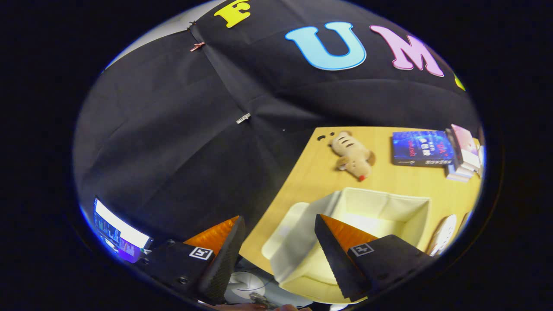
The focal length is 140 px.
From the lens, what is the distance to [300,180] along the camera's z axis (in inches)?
22.66

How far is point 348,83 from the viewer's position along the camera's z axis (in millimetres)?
517

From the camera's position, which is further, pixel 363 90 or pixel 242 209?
pixel 242 209

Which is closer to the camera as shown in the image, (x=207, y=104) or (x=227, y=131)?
(x=207, y=104)

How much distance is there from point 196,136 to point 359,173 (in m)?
0.77

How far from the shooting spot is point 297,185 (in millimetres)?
562

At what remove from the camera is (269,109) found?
2.775 feet

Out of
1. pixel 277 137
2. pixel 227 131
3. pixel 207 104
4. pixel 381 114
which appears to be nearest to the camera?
pixel 381 114

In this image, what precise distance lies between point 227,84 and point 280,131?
1.681ft

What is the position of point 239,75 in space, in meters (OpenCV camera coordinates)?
(-0.246, -0.602, 0.689)

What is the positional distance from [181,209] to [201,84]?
80.6 centimetres

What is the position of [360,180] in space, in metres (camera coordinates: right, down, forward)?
(0.277, 0.078, 0.434)

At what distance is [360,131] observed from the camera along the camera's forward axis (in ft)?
2.02

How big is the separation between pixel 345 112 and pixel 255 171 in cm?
70.3

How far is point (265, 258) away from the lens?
1.181 feet

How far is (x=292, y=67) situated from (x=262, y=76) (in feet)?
0.66

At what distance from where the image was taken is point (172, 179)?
0.56 meters

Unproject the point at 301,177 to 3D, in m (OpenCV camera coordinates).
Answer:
(0.088, 0.077, 0.589)

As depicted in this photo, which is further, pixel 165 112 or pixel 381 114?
pixel 381 114

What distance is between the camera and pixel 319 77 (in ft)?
1.85

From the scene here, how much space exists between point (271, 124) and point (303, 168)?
0.47 m

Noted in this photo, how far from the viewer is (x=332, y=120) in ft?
2.49

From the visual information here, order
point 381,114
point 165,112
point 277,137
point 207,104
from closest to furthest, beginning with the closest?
point 165,112 < point 381,114 < point 207,104 < point 277,137
